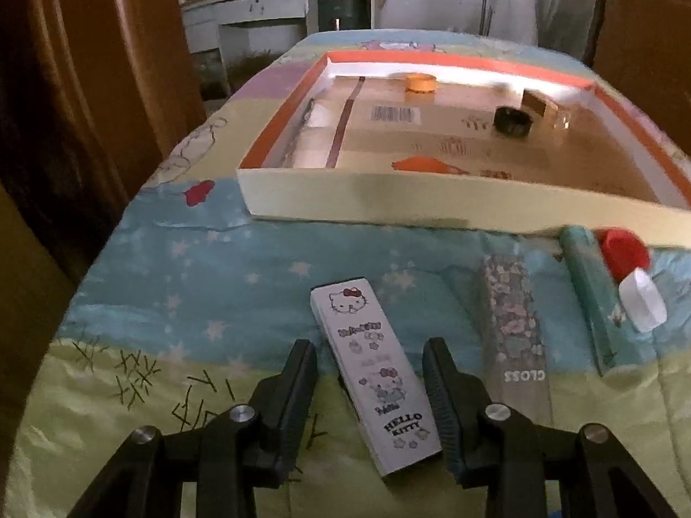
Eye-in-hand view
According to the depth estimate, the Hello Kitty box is 113 millimetres from the camera.
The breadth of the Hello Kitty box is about 23 millimetres.
